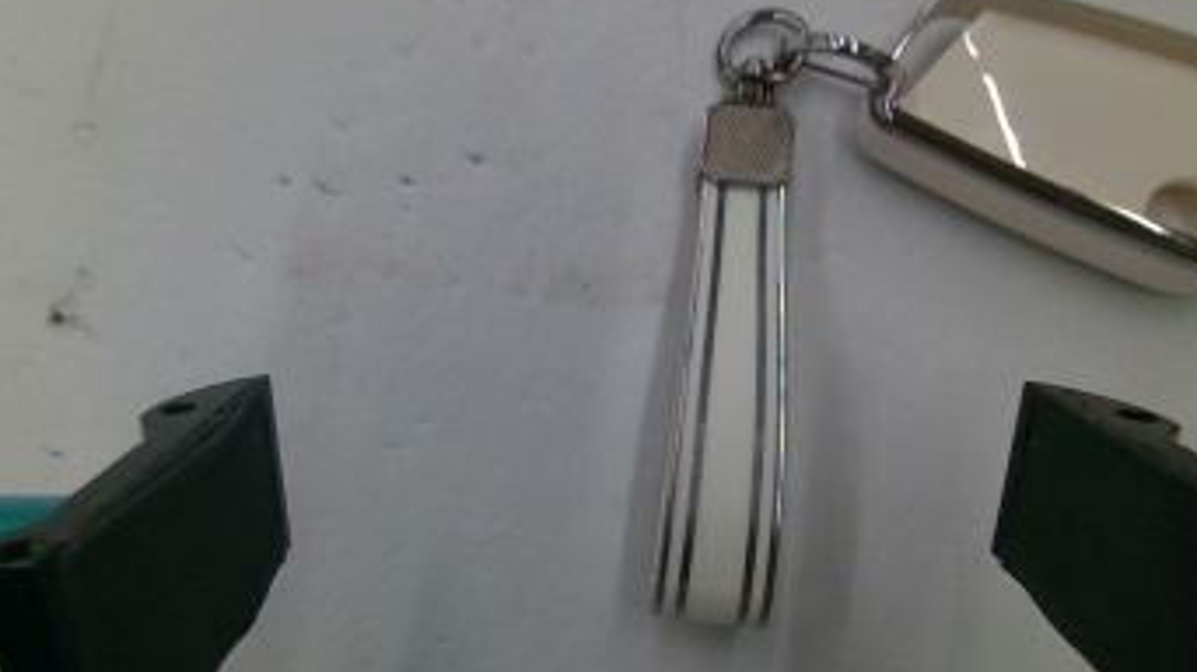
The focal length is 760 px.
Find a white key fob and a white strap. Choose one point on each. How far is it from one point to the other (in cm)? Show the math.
White key fob: at (1086, 141), depth ~ 12.8 cm
White strap: at (729, 439), depth ~ 12.6 cm
Gap in the image plane ~ 7.9 cm
Depth gap = 12.8 - 12.6 = 0.2 cm
Total distance = sqrt(gap in the image plane**2 + depth gap**2) = sqrt(7.9**2 + 0.2**2) = 7.9 cm
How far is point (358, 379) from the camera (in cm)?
14.3
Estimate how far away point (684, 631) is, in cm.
12.9
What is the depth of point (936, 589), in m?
0.127
